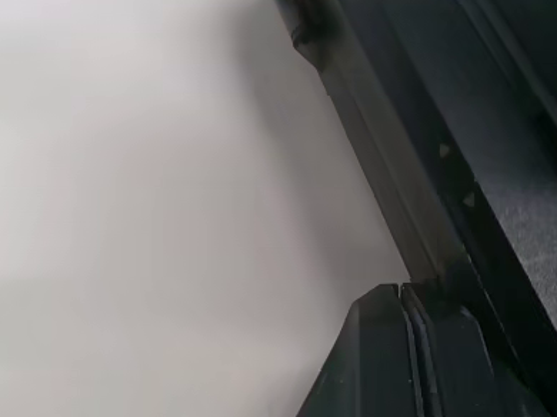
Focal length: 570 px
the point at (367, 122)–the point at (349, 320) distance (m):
0.043
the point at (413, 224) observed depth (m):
0.093
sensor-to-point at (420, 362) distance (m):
0.064
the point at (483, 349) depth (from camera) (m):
0.065
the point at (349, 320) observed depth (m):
0.074
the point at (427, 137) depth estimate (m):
0.084
